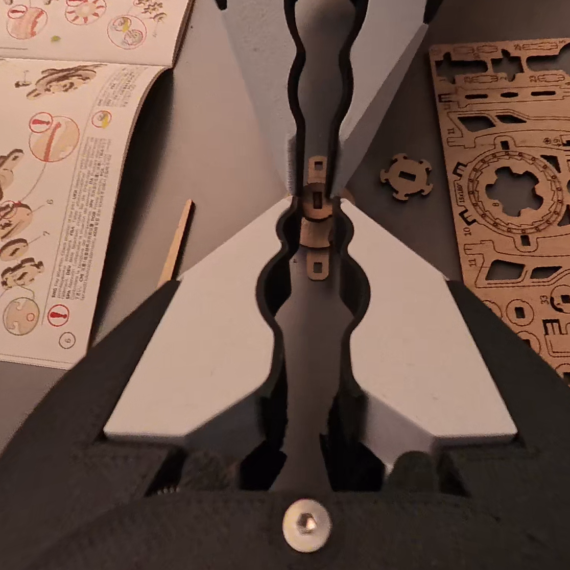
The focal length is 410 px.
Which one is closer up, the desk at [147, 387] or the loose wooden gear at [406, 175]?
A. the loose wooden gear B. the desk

B

